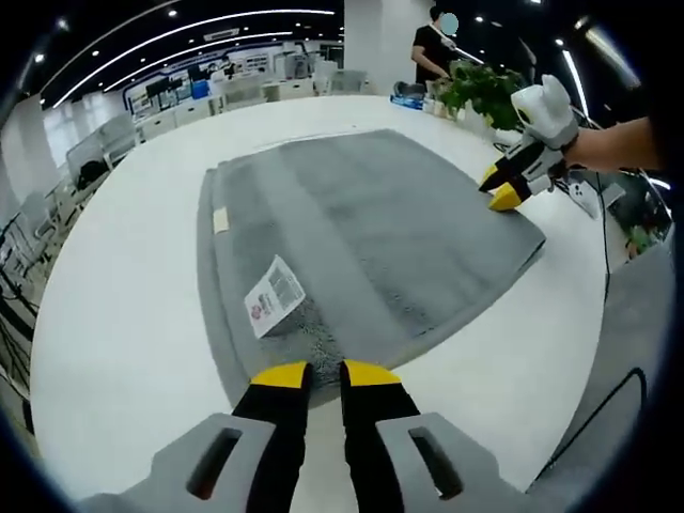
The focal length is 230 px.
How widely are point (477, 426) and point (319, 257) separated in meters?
0.177

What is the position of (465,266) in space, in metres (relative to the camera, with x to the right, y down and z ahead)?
(0.117, 0.005, 0.182)

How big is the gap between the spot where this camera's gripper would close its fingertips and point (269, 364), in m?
0.040

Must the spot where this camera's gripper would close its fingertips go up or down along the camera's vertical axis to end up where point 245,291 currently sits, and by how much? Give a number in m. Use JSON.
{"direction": "up", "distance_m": 0.028}

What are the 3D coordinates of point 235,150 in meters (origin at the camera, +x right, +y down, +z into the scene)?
(-0.190, -0.211, 0.368)

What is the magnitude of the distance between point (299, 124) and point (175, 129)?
61.5cm

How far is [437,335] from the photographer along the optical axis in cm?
14.2

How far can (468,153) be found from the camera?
41.4cm

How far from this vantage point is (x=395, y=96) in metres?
0.805

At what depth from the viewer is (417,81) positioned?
111.4cm

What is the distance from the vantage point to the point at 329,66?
2.345 m

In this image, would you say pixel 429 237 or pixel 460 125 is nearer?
pixel 429 237

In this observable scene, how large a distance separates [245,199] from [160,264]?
0.396ft

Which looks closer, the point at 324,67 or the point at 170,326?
the point at 170,326

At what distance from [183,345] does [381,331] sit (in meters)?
0.141

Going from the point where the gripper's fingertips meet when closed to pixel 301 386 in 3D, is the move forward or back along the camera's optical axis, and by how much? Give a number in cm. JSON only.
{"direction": "back", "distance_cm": 3.9}

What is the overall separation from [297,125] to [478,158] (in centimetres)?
42.6

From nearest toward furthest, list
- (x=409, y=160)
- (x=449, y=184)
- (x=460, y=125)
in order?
1. (x=449, y=184)
2. (x=409, y=160)
3. (x=460, y=125)

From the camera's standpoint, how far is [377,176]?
28.2 centimetres

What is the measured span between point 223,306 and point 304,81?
2800 millimetres

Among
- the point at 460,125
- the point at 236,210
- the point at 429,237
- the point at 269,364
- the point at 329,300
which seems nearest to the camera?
the point at 269,364

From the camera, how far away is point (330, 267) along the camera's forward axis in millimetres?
178

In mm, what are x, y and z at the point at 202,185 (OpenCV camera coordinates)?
(-193, -109, 276)

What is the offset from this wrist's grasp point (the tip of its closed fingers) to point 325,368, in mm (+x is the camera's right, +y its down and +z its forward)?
(-3, 14, 2)

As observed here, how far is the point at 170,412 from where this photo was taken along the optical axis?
3.72 inches

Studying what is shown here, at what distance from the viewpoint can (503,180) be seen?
25.5 centimetres

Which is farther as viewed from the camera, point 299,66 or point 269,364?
point 299,66
